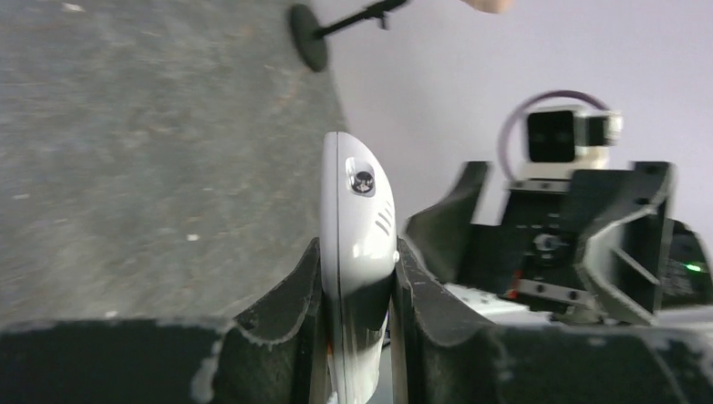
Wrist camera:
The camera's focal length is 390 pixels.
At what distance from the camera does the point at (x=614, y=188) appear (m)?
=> 0.245m.
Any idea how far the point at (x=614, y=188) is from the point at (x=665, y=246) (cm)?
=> 4.5cm.
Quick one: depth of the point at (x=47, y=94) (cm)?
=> 27.3cm.
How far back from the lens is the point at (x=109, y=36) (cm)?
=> 32.7cm.
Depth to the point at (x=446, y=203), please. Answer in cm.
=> 25.8cm.
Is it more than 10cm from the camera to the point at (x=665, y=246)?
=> Yes.
